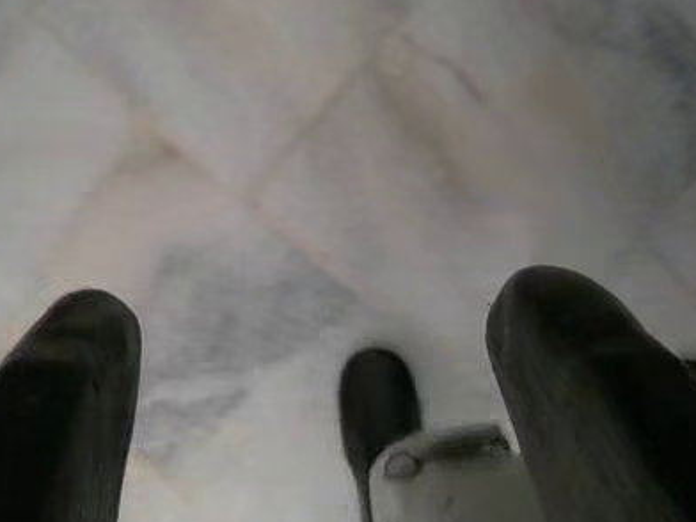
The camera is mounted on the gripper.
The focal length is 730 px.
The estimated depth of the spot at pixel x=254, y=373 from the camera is 64.5 cm.
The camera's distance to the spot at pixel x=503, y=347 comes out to 10.2 cm.
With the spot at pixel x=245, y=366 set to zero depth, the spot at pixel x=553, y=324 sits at -55.5 cm.
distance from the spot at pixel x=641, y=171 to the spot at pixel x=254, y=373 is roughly 37.7 cm
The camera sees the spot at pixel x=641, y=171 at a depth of 64.9 cm.
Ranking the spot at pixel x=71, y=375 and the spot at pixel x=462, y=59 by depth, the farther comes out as the spot at pixel x=462, y=59.
